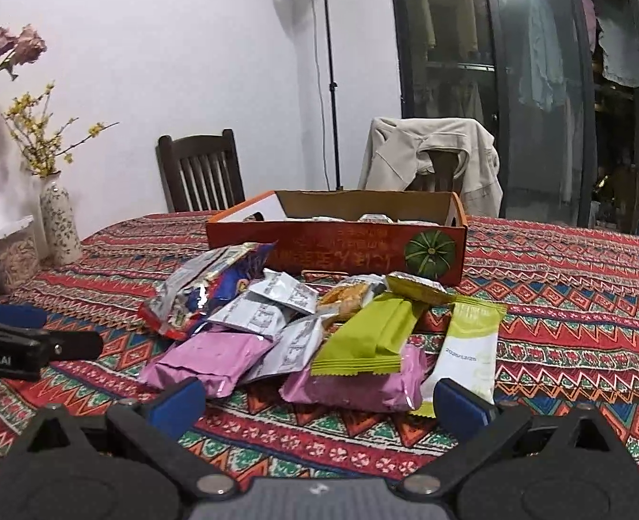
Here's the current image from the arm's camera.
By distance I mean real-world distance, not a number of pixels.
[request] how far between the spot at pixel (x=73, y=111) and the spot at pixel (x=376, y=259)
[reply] They're about 82.4 cm apart.
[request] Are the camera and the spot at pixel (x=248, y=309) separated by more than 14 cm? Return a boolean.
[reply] True
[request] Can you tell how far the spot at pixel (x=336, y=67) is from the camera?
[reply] Estimated at 177.2 cm.
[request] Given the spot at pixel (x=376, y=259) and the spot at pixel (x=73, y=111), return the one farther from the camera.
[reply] The spot at pixel (x=73, y=111) is more distant.
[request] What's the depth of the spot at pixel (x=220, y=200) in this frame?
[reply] It's about 124.9 cm away.
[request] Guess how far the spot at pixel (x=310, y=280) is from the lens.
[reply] Depth: 41.3 cm.
